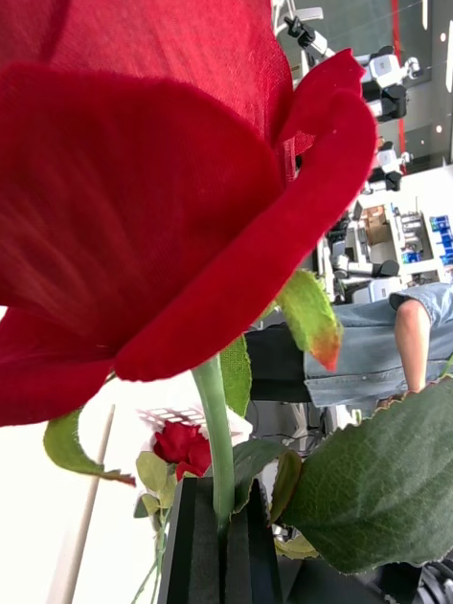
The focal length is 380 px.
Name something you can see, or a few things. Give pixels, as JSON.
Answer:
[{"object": "rose", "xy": [168, 178]}]

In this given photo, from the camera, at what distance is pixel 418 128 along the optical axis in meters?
3.779

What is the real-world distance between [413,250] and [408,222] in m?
0.280

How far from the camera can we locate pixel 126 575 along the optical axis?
50.7 cm

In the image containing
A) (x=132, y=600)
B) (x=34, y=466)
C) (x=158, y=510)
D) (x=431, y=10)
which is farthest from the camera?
(x=431, y=10)

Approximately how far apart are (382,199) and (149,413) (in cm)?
370.2

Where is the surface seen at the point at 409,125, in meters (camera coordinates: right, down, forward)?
(1.858, -1.795, 3.798)

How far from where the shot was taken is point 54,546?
427 mm

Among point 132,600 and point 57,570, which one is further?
point 132,600

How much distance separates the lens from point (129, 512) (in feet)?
1.746

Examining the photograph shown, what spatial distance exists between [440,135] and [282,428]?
128.80 inches

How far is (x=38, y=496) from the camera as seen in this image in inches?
16.52

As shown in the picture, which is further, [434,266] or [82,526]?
[434,266]

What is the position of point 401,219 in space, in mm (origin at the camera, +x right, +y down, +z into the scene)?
(1663, -783, 3562)

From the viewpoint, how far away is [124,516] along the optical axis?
0.521m

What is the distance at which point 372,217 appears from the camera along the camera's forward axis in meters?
3.647

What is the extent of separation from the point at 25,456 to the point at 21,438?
0.020m

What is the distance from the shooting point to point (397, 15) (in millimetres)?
3248
